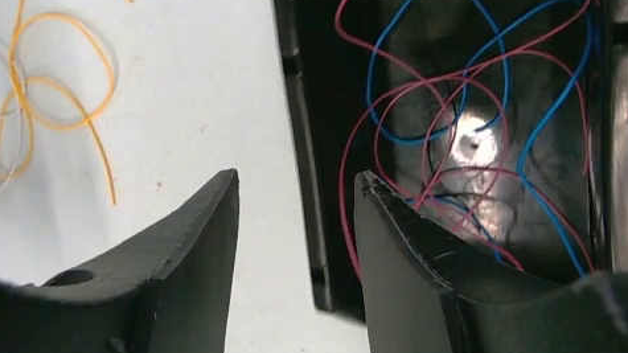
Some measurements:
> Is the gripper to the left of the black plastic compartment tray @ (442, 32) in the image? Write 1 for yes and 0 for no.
1
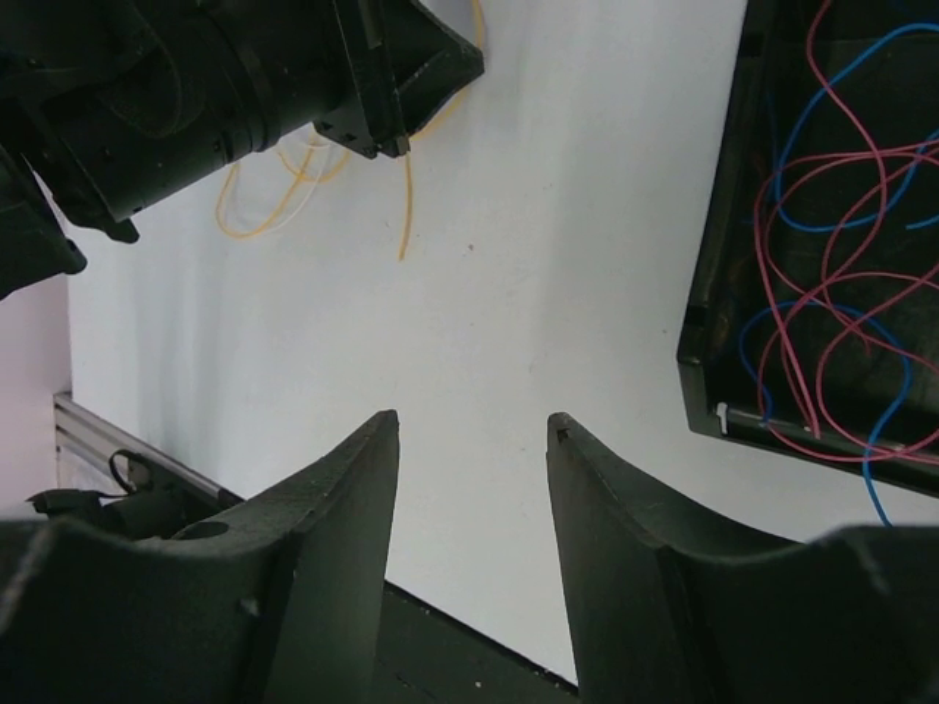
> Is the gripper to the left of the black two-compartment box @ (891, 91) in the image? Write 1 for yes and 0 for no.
1
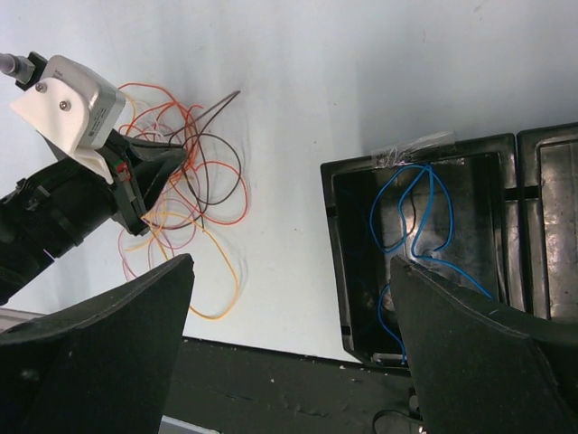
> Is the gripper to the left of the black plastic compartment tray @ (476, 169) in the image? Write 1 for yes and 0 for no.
1
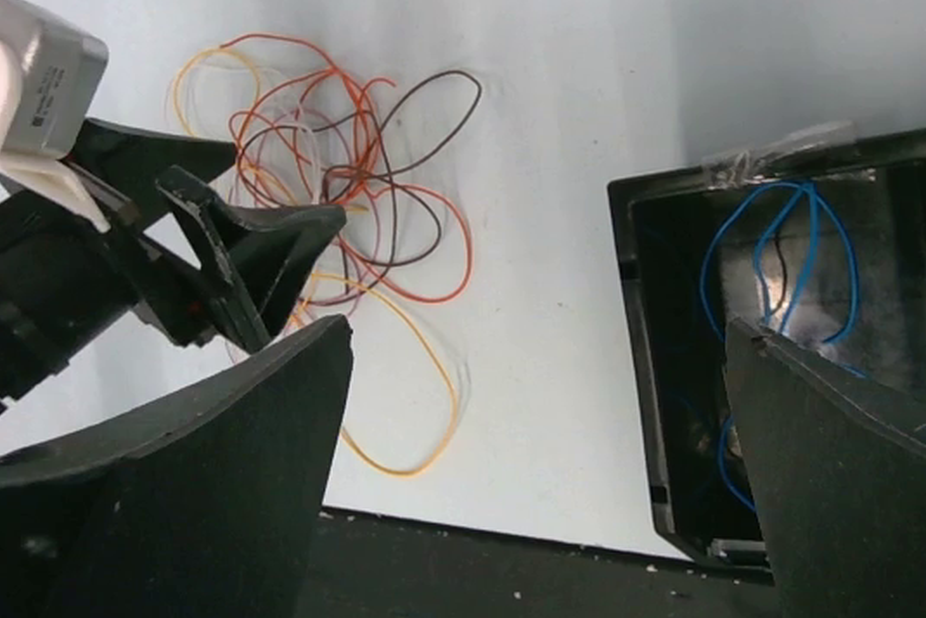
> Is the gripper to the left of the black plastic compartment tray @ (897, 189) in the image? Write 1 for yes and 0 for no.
1
